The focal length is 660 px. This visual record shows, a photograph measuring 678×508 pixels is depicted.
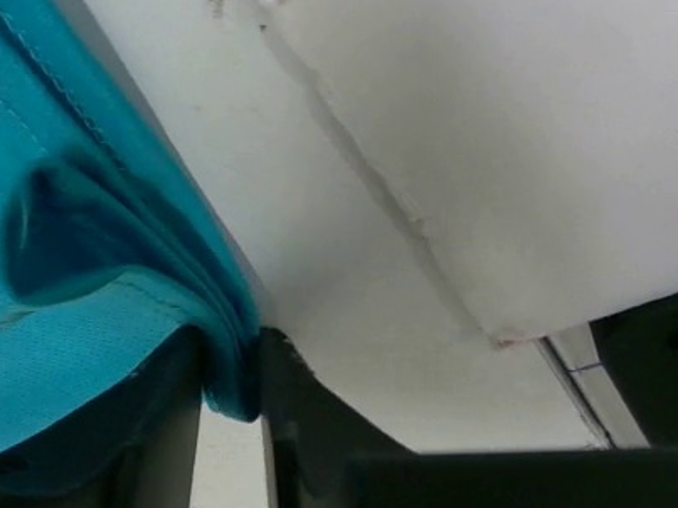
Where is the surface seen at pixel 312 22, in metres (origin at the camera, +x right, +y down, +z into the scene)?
(-0.004, -0.034, 0.097)

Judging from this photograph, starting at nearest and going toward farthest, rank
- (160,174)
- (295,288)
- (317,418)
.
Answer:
1. (317,418)
2. (160,174)
3. (295,288)

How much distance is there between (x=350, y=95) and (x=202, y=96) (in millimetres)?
24

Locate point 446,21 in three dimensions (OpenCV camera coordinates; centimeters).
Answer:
(1.5, -3.3, 9.5)

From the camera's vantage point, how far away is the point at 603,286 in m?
0.129

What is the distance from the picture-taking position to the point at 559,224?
12.2 centimetres

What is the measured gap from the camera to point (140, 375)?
10.7 cm

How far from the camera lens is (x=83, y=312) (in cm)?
13.4

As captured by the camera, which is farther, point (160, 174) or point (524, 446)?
point (524, 446)

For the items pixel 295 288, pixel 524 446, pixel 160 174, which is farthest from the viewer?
pixel 524 446

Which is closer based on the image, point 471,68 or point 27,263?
point 471,68

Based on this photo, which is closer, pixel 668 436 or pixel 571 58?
pixel 571 58

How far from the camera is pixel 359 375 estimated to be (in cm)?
15.4

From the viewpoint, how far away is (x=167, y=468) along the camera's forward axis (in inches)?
4.27

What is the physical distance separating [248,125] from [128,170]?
0.080 ft

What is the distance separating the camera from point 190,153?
0.114 m

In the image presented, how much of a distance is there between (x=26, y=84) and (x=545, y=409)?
130mm

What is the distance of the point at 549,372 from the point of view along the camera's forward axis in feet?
0.489

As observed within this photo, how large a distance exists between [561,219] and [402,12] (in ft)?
0.159

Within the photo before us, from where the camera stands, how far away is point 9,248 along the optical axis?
0.386 ft

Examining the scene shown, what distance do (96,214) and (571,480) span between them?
105 mm

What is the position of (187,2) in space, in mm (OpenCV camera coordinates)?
(-23, -38, 96)
